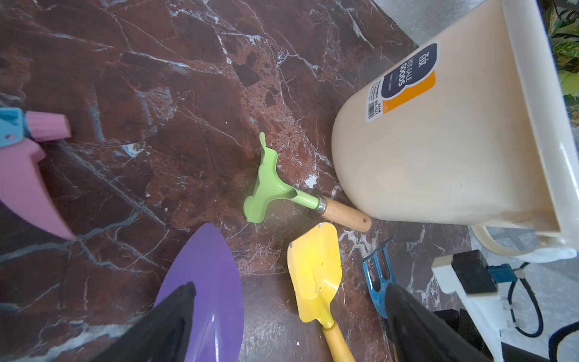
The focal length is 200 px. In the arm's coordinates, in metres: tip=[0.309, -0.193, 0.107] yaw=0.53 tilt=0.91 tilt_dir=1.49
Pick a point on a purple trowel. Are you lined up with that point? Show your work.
Purple trowel: at (204, 264)
Going straight down, the gripper lands at: (225, 268)
Gap right in the picture ≈ -0.018 m
Gap up in the picture ≈ 0.005 m
Picture right, in the arm's axes = (cos(yaw), sin(yaw)) = (cos(0.53), sin(0.53)) = (0.863, 0.506)
Picture up, in the arm's axes = (-sin(yaw), cos(yaw)) = (-0.506, 0.863)
Move = gap right · picture right + gap up · picture up = -0.018 · (0.863, 0.506) + 0.005 · (-0.506, 0.863) = (-0.018, -0.005) m
Target = tip + move = (0.309, -0.193) + (-0.018, -0.005) = (0.291, -0.198) m
Length of the move = √((-0.018)² + (-0.005)²) = 0.019 m
Lined up (within 0.02 m)? 0.019 < 0.02, so yes
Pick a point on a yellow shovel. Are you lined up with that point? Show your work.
Yellow shovel: at (314, 264)
Going straight down, the gripper lands at: (225, 268)
Gap right in the picture ≈ 0.097 m
Gap up in the picture ≈ -0.006 m
Picture right, in the arm's axes = (cos(yaw), sin(yaw)) = (cos(0.53), sin(0.53)) = (0.863, 0.506)
Picture up, in the arm's axes = (-sin(yaw), cos(yaw)) = (-0.506, 0.863)
Move = gap right · picture right + gap up · picture up = 0.097 · (0.863, 0.506) + (-0.006) · (-0.506, 0.863) = (0.087, 0.044) m
Target = tip + move = (0.309, -0.193) + (0.087, 0.044) = (0.396, -0.149) m
Length of the move = √(0.087² + 0.044²) = 0.097 m
Lined up (within 0.02 m)? 0.097 ≥ 0.02, so no
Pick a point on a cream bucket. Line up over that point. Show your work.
Cream bucket: at (453, 147)
Going straight down, the gripper lands at: (225, 268)
Gap right in the picture ≈ 0.119 m
Gap up in the picture ≈ 0.082 m
Picture right, in the arm's axes = (cos(yaw), sin(yaw)) = (cos(0.53), sin(0.53)) = (0.863, 0.506)
Picture up, in the arm's axes = (-sin(yaw), cos(yaw)) = (-0.506, 0.863)
Move = gap right · picture right + gap up · picture up = 0.119 · (0.863, 0.506) + 0.082 · (-0.506, 0.863) = (0.061, 0.131) m
Target = tip + move = (0.309, -0.193) + (0.061, 0.131) = (0.370, -0.062) m
Length of the move = √(0.061² + 0.131²) = 0.145 m
Lined up before moving (within 0.02 m)? 0.145 ≥ 0.02, so no
